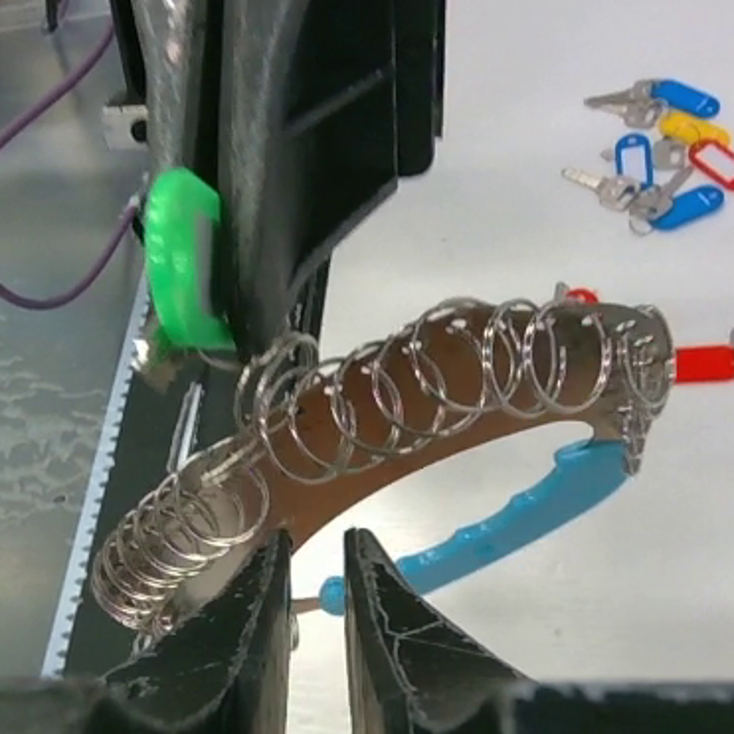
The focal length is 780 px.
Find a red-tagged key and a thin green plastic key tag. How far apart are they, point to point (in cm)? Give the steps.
Red-tagged key: at (713, 157), depth ≈ 49.7 cm
Thin green plastic key tag: at (181, 210), depth ≈ 9.4 cm
Gap in the image plane ≈ 31.4 cm
Depth gap = 49.7 − 9.4 = 40.3 cm
Distance = √(gap in the image plane² + depth gap²) = √(31.4² + 40.3²) = 51.1 cm
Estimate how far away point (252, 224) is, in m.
0.11
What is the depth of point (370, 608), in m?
0.10
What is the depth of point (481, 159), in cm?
54.5
